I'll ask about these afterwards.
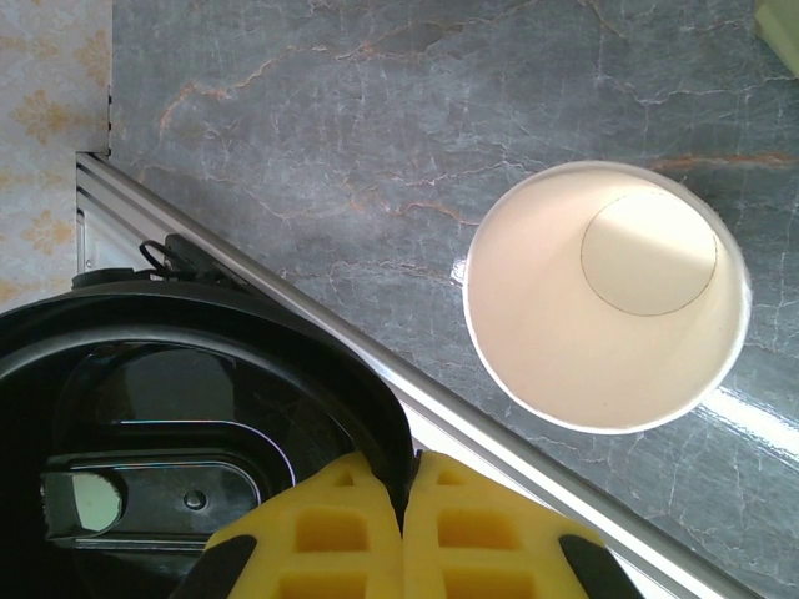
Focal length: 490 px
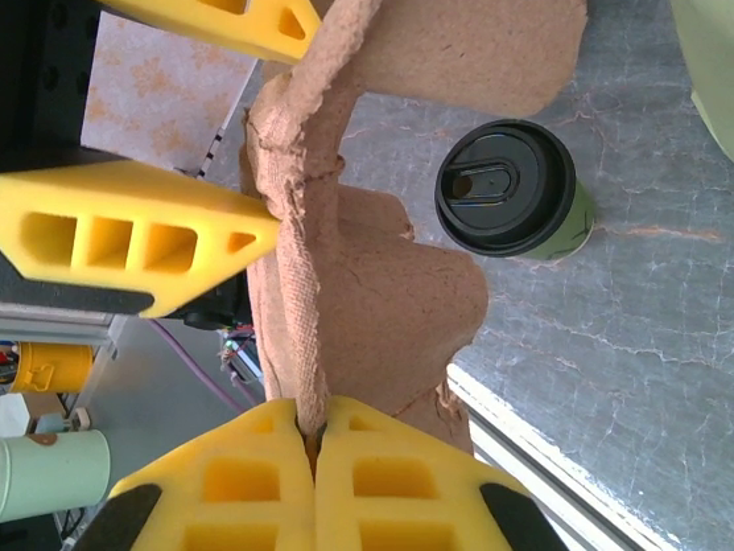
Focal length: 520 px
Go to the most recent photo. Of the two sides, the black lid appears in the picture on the right.
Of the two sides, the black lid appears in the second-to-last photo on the left.
